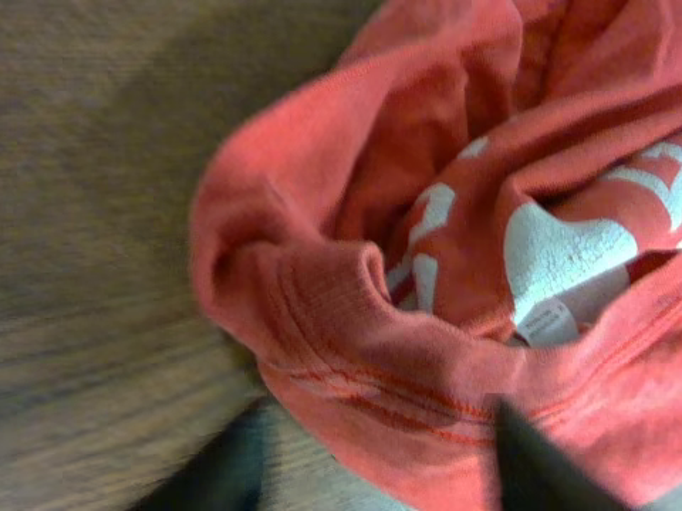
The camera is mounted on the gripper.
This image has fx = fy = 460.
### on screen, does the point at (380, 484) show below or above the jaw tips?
below

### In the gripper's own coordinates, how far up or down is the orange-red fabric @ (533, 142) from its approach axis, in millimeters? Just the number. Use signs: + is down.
-43

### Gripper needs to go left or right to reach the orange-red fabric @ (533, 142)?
right

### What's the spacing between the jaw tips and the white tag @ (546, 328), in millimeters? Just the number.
70

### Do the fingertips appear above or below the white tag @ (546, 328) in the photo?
below

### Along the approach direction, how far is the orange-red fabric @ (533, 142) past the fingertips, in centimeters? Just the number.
6.4

